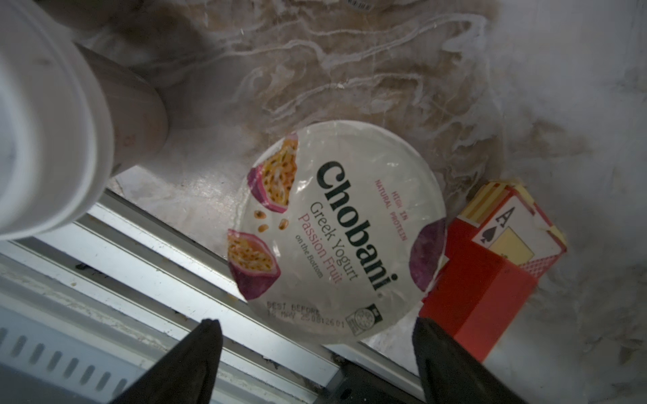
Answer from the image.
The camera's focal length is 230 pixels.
Q1. Which of the two, the point at <555, 333> or the point at <230, 148>, is further from the camera?
A1. the point at <555, 333>

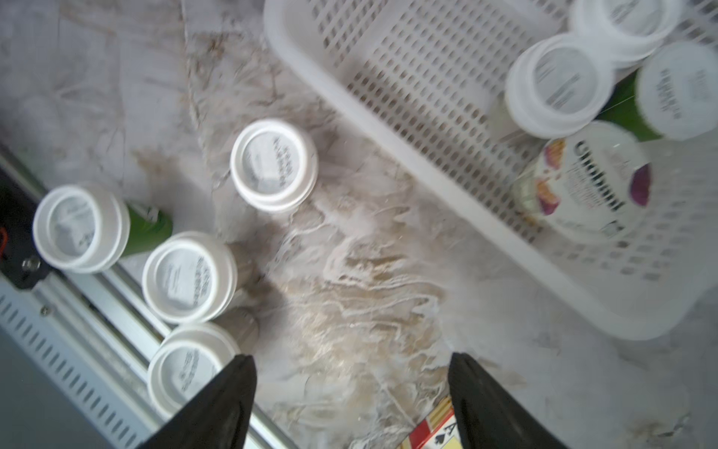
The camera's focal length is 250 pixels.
Q2. Which of the two, the point at <203, 348> or the point at <350, 42>, is further from the camera?
A2. the point at <350, 42>

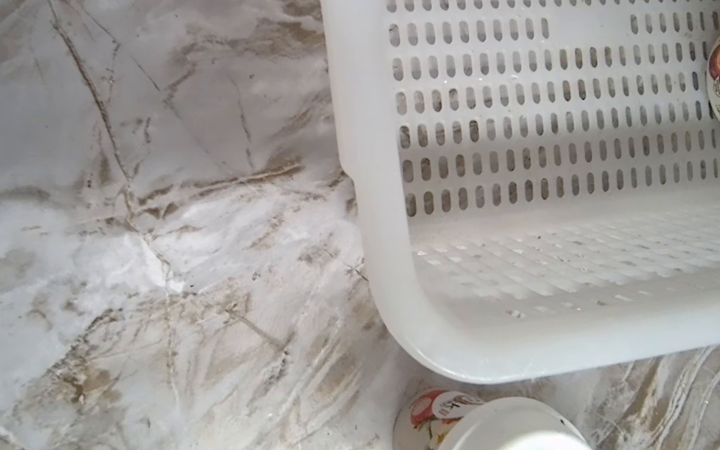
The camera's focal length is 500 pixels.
Q3. Which of the two, the point at <47, 115> or the point at <451, 170>, is further from the camera?
A3. the point at <451, 170>

